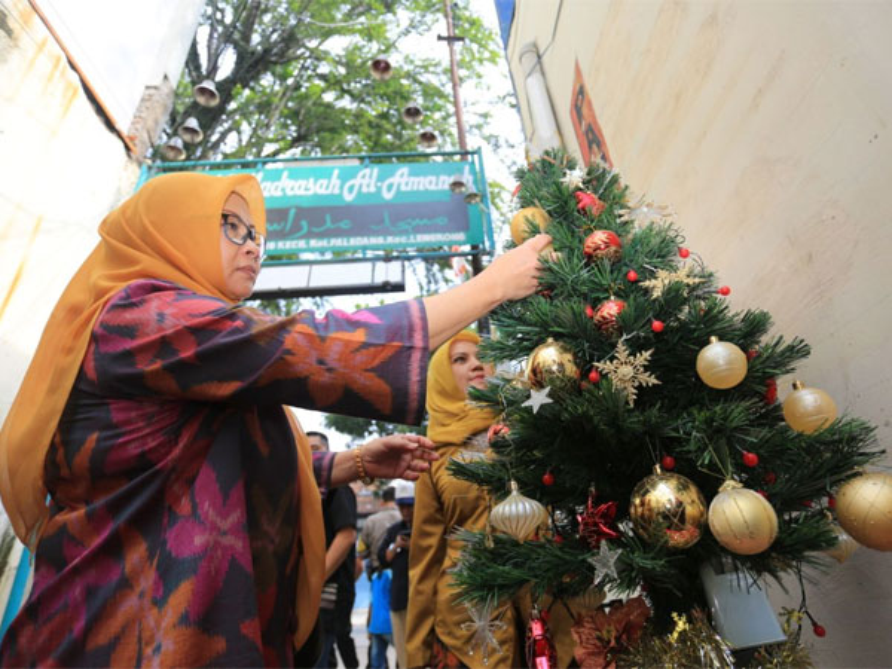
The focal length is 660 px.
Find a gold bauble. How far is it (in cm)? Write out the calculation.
Pixel: (668, 510)
Edges: (638, 483), (699, 538)
Apparent size = √((699 - 638)² + (538 - 483)²) = 82 px
Real size ≈ 9.1 cm
Depth = focal length · real size / apparent size = 660 · 9.1 / 82 = 73.2 cm
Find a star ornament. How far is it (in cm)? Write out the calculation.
Pixel: (628, 372)
Edges: (614, 359), (647, 385)
Apparent size = √((647 - 614)² + (385 - 359)²) = 42 px
Real size ≈ 5.1 cm
Depth = focal length · real size / apparent size = 660 · 5.1 / 42 = 80.1 cm
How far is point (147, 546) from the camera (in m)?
0.640
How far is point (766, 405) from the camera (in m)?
0.857
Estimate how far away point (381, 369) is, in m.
0.663
